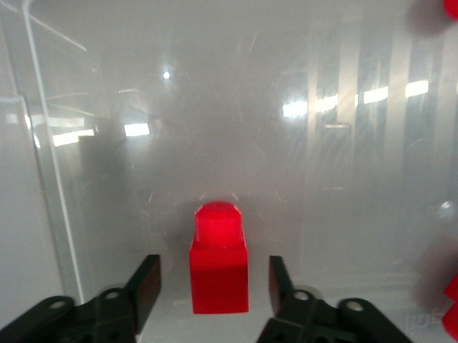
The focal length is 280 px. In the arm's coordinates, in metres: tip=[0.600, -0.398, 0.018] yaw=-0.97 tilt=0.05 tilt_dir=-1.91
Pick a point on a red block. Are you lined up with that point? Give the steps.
Red block: pixel (217, 261)
Where the gripper would land: (213, 279)
Error right in the picture ≈ 0.004 m
Error up in the picture ≈ 0.019 m
Picture right, in the arm's axes = (cos(yaw), sin(yaw)) = (cos(-0.97), sin(-0.97)) = (0.565, -0.825)
Picture up, in the arm's axes = (-sin(yaw), cos(yaw)) = (0.825, 0.565)
Move = error right × picture right + error up × picture up = 0.004 × (0.565, -0.825) + 0.019 × (0.825, 0.565) = (0.018, 0.007) m
Goal = tip + move = (0.600, -0.398) + (0.018, 0.007) = (0.618, -0.391) m
Distance to move = √(0.018² + 0.007²) = 0.019 m
Lined up (within 0.02 m)? 0.019 < 0.02, so yes
